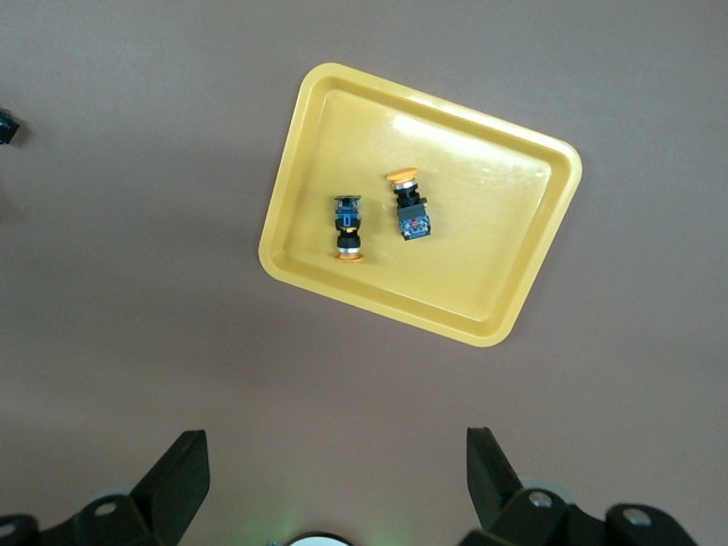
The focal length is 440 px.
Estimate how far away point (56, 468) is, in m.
0.714
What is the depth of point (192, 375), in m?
0.638
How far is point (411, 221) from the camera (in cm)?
51.7
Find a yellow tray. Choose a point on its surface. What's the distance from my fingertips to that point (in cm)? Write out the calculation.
Where the fingertips would meet: at (337, 435), depth ≈ 16.4 cm
Yellow tray: at (498, 181), depth ≈ 52.4 cm
Ahead = object depth − fingertip depth = 52.4 − 16.4 = 36.0 cm
Right of the fingertips ≈ 16.8 cm
Down from the fingertips ≈ -17.1 cm
Straight-line distance = √(ahead² + right² + down²) = √(36.0² + 16.8² + (-17.1)²) = 43.3 cm
